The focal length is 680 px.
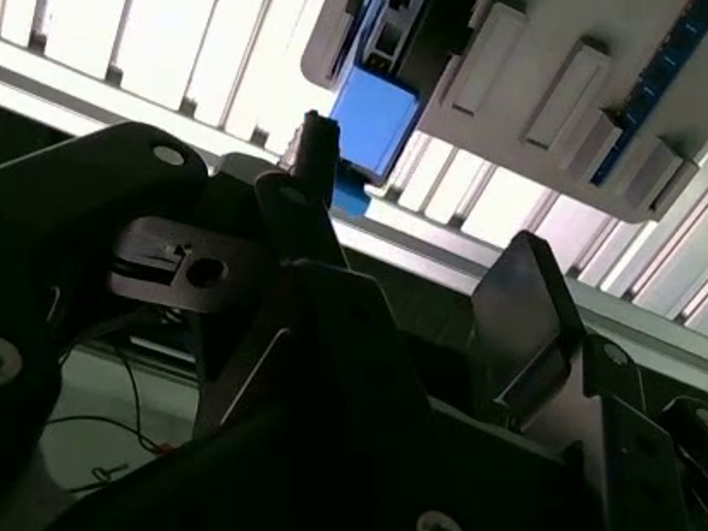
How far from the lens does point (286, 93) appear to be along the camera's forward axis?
351 mm

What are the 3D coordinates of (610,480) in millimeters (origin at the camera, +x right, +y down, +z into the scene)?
(32, 27, 83)

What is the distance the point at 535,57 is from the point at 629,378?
24.5 cm

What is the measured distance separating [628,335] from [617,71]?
6.89 inches

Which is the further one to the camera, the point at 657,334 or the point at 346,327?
the point at 657,334

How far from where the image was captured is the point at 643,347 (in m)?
0.43

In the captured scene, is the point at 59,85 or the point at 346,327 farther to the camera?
the point at 59,85

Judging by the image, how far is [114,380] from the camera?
4.542ft

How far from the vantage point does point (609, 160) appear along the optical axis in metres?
0.33

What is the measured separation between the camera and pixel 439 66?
0.610 feet

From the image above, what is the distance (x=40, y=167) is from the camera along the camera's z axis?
92mm

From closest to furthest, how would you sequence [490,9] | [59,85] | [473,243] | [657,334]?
[490,9] < [59,85] < [473,243] < [657,334]

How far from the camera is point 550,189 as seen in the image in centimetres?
37.2

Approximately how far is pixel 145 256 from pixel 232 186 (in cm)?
2.0

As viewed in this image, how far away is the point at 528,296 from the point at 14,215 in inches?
3.78

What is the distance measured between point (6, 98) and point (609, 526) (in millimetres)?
370

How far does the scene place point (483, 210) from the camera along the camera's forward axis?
38.1cm

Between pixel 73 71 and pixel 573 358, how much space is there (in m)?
0.32

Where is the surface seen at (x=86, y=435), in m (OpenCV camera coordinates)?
(-0.573, 0.365, 1.471)

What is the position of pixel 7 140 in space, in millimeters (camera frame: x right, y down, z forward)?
(-637, -231, 1257)

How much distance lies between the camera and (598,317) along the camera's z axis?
16.43 inches

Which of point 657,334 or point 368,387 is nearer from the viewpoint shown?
point 368,387

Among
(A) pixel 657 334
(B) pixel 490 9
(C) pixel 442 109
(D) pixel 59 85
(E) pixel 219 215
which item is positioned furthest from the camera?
(A) pixel 657 334
